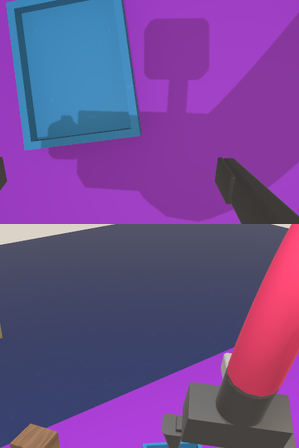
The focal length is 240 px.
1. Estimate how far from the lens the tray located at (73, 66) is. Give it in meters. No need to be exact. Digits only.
0.20
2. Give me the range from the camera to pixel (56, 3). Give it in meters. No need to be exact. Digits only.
0.20
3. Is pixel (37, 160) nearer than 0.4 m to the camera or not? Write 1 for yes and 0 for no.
1
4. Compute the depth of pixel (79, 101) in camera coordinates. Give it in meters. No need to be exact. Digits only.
0.20
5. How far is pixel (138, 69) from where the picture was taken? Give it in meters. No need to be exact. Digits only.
0.20
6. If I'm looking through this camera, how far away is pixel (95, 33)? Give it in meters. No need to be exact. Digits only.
0.20
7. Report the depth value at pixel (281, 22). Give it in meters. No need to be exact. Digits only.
0.20
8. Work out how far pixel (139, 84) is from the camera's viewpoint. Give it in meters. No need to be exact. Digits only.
0.20
